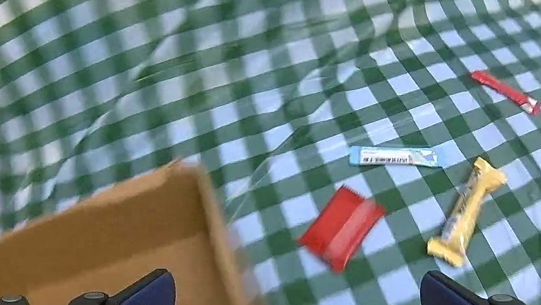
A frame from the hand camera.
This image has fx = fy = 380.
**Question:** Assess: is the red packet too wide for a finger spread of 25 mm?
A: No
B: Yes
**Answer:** B

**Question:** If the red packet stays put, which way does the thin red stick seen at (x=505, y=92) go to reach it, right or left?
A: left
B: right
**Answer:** A

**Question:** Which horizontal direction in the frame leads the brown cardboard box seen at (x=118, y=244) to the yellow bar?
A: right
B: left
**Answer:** A

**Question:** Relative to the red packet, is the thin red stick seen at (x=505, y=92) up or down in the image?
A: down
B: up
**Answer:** B

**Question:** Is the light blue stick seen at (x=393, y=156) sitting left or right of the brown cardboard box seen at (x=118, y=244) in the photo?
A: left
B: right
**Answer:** B

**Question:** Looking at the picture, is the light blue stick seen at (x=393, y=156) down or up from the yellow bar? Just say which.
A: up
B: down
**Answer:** A

